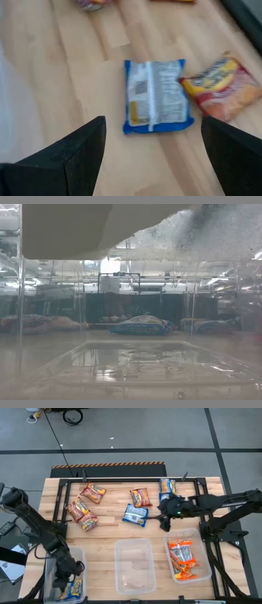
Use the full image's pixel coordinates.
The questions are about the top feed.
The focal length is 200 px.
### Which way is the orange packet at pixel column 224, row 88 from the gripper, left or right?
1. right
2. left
1

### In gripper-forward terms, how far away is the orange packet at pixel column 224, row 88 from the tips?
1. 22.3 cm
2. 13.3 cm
1

